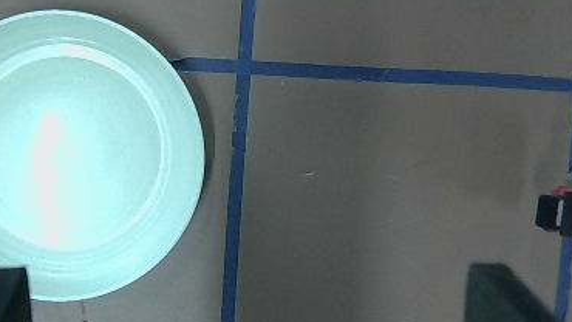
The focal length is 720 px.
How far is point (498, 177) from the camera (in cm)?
51.5
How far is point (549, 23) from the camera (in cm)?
50.7
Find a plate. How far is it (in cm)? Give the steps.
Pixel: (56, 143)
Edge pixels: (57, 11), (57, 299)
Size in pixels = 299 − 11 = 288 px
Actual size ≈ 19.8 cm
Depth = focal length × actual size ÷ size in pixels = 720 × 19.8 ÷ 288 = 49.5 cm
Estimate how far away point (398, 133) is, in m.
0.514
